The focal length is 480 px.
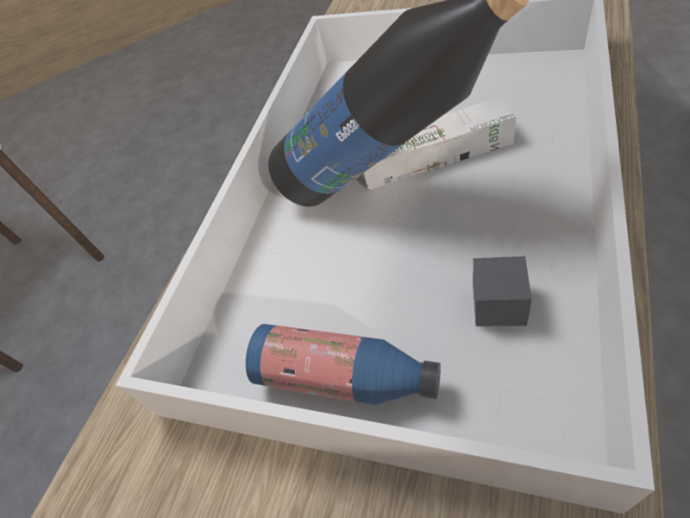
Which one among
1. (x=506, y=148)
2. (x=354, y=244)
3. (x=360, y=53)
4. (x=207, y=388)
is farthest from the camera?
(x=360, y=53)

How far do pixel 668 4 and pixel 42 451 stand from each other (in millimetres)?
2374

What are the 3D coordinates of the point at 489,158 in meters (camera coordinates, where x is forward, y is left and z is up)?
(0.583, -0.174, 0.121)

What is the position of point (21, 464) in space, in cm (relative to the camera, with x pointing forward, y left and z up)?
(114.1, 76.3, -48.6)

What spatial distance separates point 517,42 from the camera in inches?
27.07

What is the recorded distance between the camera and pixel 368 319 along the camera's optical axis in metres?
0.482

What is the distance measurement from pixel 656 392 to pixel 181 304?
939mm

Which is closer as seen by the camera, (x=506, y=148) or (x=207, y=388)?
(x=207, y=388)

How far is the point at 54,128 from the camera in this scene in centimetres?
206.9

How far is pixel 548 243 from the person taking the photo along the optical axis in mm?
493

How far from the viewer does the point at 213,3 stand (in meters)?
2.461

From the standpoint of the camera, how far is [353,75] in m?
0.431

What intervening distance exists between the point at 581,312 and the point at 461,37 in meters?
0.263

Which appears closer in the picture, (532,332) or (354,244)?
(532,332)

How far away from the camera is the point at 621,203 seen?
1.369 ft

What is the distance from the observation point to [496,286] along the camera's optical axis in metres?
0.423

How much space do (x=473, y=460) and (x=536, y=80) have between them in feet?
1.725
